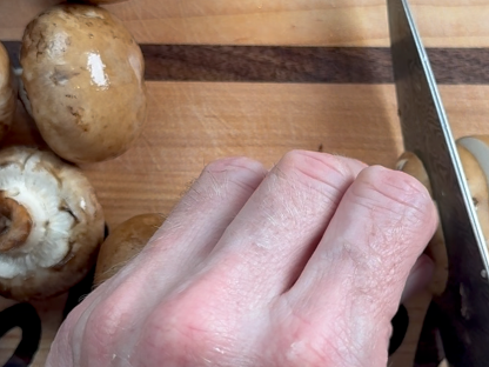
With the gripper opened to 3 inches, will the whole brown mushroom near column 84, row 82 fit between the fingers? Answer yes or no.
Yes
